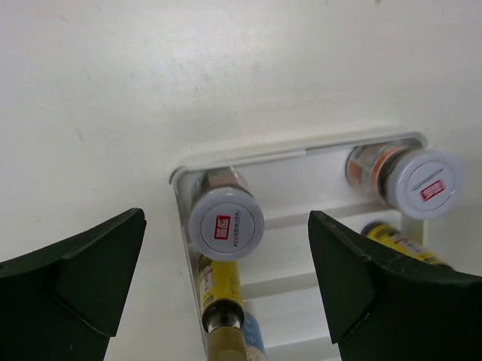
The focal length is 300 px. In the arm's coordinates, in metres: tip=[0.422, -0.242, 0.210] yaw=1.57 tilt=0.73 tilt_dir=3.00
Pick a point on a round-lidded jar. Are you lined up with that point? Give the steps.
Round-lidded jar: at (227, 219)
Where the gripper would land, going straight down: (215, 186)
Offset right in the picture ≈ 0.009 m
Offset up in the picture ≈ -0.025 m
Picture right, in the arm's axes = (cos(yaw), sin(yaw)) = (cos(1.57), sin(1.57)) = (0.001, 1.000)
Picture up, in the arm's axes = (-sin(yaw), cos(yaw)) = (-1.000, 0.001)
Move = offset right · picture right + offset up · picture up = 0.009 · (0.001, 1.000) + (-0.025) · (-1.000, 0.001) = (0.025, 0.009) m
Goal = tip + move = (0.422, -0.242) + (0.025, 0.009) = (0.447, -0.233) m
Distance to move = √(0.025² + 0.009²) = 0.027 m
Lined up (within 0.02 m)? 0.027 ≥ 0.02, so no
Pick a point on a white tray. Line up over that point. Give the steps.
White tray: at (295, 178)
Where the gripper would land, going straight down: (215, 186)
Offset right in the picture ≈ 0.096 m
Offset up in the picture ≈ -0.009 m (measured in the arm's xy plane; from this camera angle, the point appears above the landing spot)
Picture right, in the arm's axes = (cos(yaw), sin(yaw)) = (cos(1.57), sin(1.57)) = (0.001, 1.000)
Picture up, in the arm's axes = (-sin(yaw), cos(yaw)) = (-1.000, 0.001)
Move = offset right · picture right + offset up · picture up = 0.096 · (0.001, 1.000) + (-0.009) · (-1.000, 0.001) = (0.009, 0.096) m
Goal = tip + move = (0.422, -0.242) + (0.009, 0.096) = (0.431, -0.146) m
Distance to move = √(0.009² + 0.096²) = 0.096 m
Lined up before the move (within 0.02 m)? 0.096 ≥ 0.02, so no
